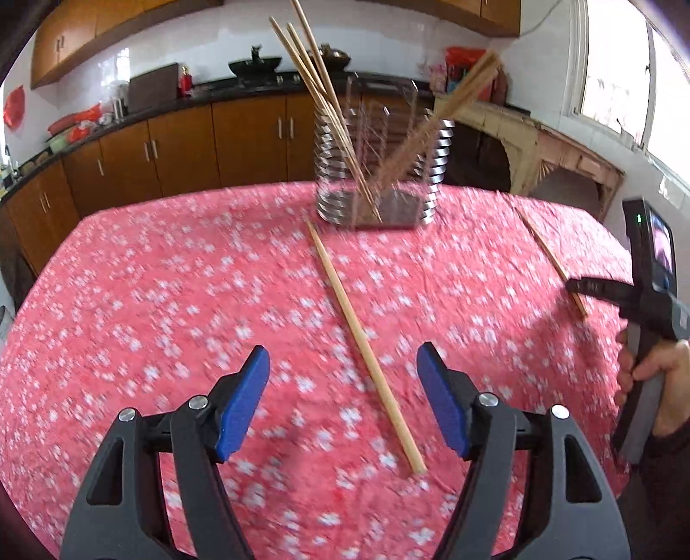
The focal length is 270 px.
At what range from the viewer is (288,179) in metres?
1.352

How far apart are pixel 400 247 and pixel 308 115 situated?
3.863ft

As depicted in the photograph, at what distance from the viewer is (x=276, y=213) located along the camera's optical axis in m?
0.306

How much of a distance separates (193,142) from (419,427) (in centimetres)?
147.0

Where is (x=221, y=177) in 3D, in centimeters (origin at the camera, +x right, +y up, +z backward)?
(-65.7, 55.3, -124.9)

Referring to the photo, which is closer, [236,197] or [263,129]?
[236,197]

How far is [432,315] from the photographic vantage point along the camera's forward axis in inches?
8.07

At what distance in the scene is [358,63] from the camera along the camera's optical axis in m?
1.367

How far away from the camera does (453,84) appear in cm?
138.7

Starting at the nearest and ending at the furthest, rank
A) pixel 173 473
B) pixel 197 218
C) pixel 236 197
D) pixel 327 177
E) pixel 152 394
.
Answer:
pixel 173 473 < pixel 152 394 < pixel 327 177 < pixel 197 218 < pixel 236 197

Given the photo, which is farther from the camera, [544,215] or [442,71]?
[442,71]

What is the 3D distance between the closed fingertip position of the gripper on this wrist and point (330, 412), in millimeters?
46

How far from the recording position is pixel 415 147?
249 mm

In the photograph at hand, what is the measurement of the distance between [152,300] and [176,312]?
3.4 cm

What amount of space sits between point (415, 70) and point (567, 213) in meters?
1.672

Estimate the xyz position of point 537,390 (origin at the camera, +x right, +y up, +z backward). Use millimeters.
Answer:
(148, -85, -151)

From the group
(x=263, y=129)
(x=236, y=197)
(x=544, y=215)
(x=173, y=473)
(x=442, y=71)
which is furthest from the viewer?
(x=442, y=71)

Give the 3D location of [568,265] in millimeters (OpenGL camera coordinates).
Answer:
(326, 22, -285)

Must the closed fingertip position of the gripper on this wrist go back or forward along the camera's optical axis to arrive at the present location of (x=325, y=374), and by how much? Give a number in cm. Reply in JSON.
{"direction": "forward", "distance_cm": 3.2}

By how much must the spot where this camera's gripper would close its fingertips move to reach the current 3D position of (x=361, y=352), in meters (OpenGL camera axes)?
(0.012, -0.014, -0.044)

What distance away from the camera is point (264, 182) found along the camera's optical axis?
52.53 inches

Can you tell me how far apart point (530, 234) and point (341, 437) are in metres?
0.389

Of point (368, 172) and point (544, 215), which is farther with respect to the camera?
point (544, 215)

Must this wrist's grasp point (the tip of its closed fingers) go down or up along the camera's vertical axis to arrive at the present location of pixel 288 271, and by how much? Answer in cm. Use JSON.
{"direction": "up", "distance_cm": 4.3}

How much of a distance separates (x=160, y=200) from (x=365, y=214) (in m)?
0.321

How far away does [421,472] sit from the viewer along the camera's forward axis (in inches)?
4.48

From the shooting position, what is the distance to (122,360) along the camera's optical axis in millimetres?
145
